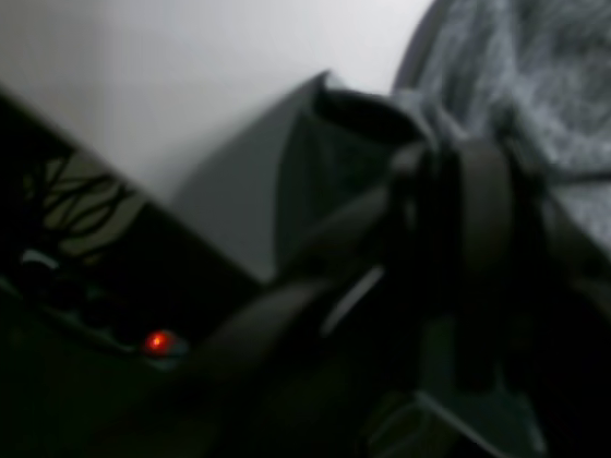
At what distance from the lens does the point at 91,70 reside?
0.15 m

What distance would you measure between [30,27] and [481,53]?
0.384ft

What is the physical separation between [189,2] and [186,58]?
0.01 meters

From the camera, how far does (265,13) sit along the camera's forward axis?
161 millimetres

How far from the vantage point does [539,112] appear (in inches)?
7.22

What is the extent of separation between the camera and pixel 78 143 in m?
0.15

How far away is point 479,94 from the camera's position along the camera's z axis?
0.17 m

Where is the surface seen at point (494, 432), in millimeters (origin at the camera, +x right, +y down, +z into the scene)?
(58, 63, 177)

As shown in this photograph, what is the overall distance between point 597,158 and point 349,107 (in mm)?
89

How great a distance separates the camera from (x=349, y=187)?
0.16 meters

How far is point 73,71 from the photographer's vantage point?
15.2cm

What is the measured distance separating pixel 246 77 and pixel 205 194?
3.2 cm

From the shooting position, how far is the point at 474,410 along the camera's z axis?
0.579 ft

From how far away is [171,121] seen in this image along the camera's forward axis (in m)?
0.16

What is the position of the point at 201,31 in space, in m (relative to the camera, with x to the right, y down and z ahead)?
(-0.025, -0.050, 0.158)

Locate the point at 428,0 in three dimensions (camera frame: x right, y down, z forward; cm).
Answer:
(3.7, -6.9, 17.3)

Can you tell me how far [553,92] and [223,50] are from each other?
106mm

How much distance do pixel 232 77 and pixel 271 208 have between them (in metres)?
0.04
